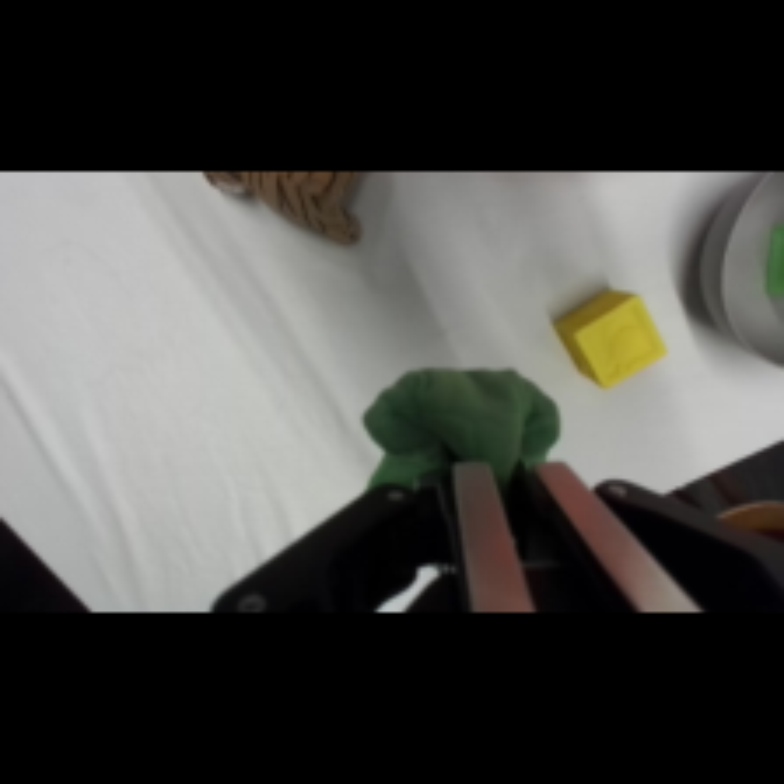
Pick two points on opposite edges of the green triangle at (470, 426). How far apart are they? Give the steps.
Actual span ≈ 6.7 cm
Opposite edges: (369, 430), (558, 423)
Apparent span = √((558 − 369)² + (430 − 423)²) = 189 px
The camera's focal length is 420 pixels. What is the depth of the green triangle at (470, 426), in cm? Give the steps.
Distance = focal length × actual span / apparent span = 420 × 6.7 / 189 = 14.9 cm
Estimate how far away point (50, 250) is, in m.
0.369
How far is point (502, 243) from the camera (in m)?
0.362
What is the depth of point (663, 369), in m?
0.393
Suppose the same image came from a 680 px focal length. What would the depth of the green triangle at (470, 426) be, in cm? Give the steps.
Distance = focal length × actual span / apparent span = 680 × 6.7 / 189 = 24.1 cm
